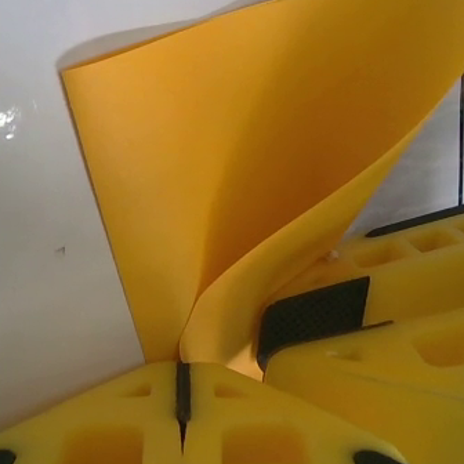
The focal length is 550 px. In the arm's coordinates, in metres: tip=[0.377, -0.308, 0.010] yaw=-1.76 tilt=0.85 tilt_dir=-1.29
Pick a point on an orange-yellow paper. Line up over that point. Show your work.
Orange-yellow paper: pixel (240, 134)
Going straight down, the gripper lands at: (171, 382)
Gap right in the image: about 0.012 m
Gap up in the image: about 0.043 m
Image right, in the arm's axes = (cos(yaw), sin(yaw)) = (cos(-1.76), sin(-1.76)) = (-0.188, -0.982)
Image up, in the arm's axes = (-sin(yaw), cos(yaw)) = (0.982, -0.188)
Move = gap right * image right + gap up * image up = 0.012 * (-0.188, -0.982) + 0.043 * (0.982, -0.188) = (0.040, -0.020) m
Goal = tip + move = (0.377, -0.308) + (0.040, -0.020) = (0.417, -0.328) m
Length of the move = sqrt(0.040^2 + (-0.020)^2) = 0.045 m
Already lined up (within 0.02 m)? 0.045 >= 0.02, so no
